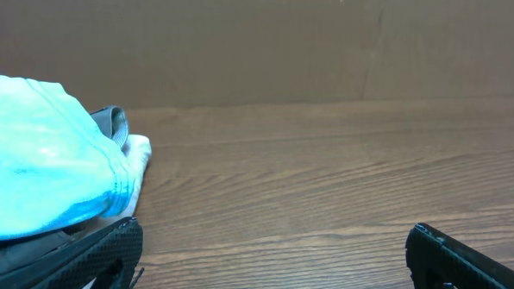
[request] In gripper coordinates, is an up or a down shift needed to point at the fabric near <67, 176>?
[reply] The gripper should go down.
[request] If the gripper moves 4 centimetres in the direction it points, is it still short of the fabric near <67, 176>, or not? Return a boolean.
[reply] true
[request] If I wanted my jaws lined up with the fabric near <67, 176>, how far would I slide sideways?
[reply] My estimate is 15.3 centimetres left.
